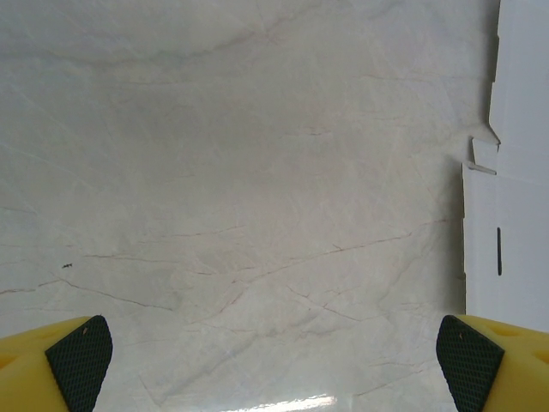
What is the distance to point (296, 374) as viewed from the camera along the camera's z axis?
21.3 centimetres

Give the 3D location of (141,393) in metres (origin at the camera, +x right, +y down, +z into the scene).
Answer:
(-0.070, 0.102, 0.182)

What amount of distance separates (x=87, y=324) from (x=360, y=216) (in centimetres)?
18.8

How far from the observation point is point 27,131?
171 millimetres

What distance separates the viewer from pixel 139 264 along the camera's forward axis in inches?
7.29

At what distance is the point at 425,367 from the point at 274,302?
0.133 metres

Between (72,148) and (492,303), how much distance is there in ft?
1.063

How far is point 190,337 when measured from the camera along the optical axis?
0.630 ft

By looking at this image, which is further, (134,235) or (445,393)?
(445,393)

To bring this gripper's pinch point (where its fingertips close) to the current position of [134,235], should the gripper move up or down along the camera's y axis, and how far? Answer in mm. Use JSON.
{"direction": "up", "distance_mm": 19}

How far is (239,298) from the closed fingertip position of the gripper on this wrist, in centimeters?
11.4

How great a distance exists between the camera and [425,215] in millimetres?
256

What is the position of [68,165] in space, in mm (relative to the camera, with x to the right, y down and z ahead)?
(-106, -22, 176)

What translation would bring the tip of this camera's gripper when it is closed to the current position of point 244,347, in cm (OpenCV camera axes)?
(-1.6, 4.9, 10.9)

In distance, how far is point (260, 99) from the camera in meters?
0.215

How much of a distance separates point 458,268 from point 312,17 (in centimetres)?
21.8

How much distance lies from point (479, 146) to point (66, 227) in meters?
0.307

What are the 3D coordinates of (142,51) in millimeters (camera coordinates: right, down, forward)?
(-73, -89, 193)

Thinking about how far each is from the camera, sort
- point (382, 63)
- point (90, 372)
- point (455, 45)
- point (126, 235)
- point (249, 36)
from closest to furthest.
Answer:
point (90, 372) → point (126, 235) → point (249, 36) → point (382, 63) → point (455, 45)

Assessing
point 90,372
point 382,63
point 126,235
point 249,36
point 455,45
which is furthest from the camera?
point 455,45

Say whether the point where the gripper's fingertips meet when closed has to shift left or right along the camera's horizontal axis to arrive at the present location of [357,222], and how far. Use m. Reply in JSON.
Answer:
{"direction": "right", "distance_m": 0.060}

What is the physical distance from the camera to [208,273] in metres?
0.198

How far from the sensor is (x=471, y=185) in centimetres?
27.4

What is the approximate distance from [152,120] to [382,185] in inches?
6.34

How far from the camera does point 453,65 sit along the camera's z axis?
27.6 cm

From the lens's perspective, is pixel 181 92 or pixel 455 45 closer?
pixel 181 92

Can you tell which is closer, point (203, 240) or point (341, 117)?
point (203, 240)
